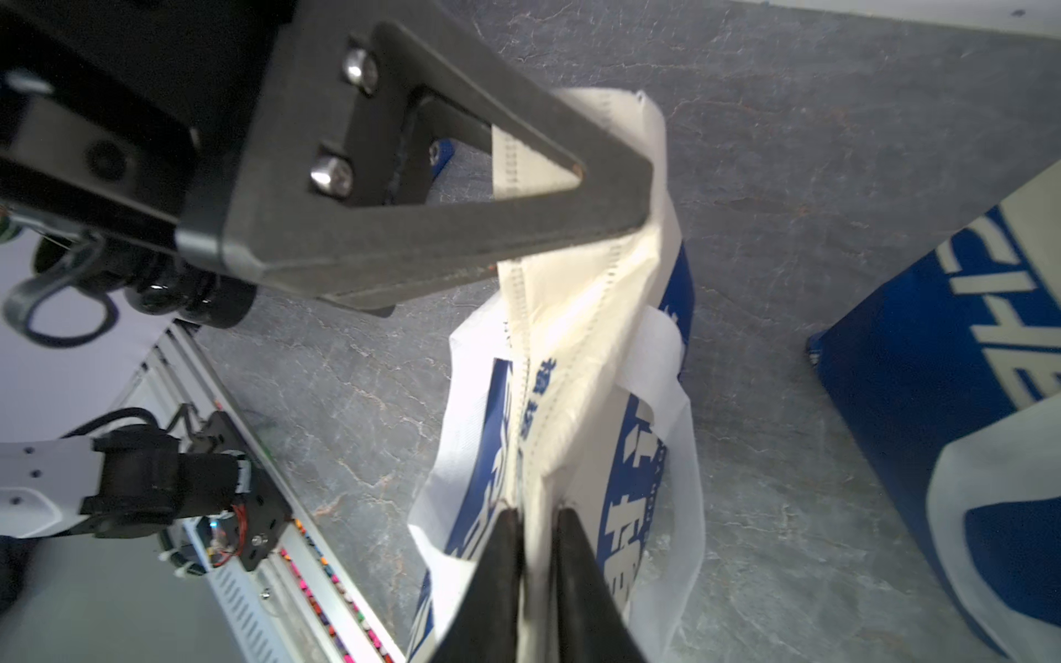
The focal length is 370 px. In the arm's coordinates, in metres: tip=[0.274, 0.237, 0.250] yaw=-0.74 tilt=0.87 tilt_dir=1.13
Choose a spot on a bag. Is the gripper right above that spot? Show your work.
Bag: pixel (569, 417)
Going straight down, the gripper lands at: (535, 534)
Offset right in the image ≈ 0.013 m
Offset up in the image ≈ 0.026 m
Image right, in the arm's axes = (cos(yaw), sin(yaw)) = (cos(-0.74), sin(-0.74)) = (0.738, -0.674)
Image up, in the arm's axes = (-sin(yaw), cos(yaw)) = (0.674, 0.738)
Move = offset right × image right + offset up × image up = 0.013 × (0.738, -0.674) + 0.026 × (0.674, 0.738) = (0.027, 0.010) m
Target = tip + move = (0.274, 0.237) + (0.027, 0.010) = (0.301, 0.247) m
Distance to move = √(0.027² + 0.010²) = 0.029 m
Lined up (within 0.02 m)? 0.029 ≥ 0.02, so no
